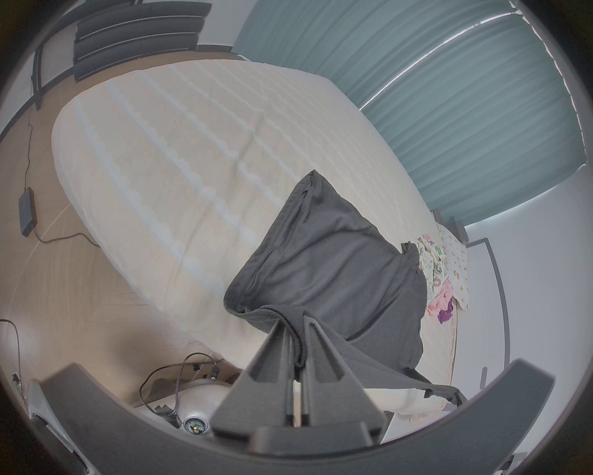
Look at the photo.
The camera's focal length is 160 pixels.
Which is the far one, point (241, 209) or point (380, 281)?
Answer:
Point (380, 281) is more distant.
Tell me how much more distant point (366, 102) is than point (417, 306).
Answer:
By about 66.6 cm.
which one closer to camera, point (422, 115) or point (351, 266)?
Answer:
I'd say point (351, 266).
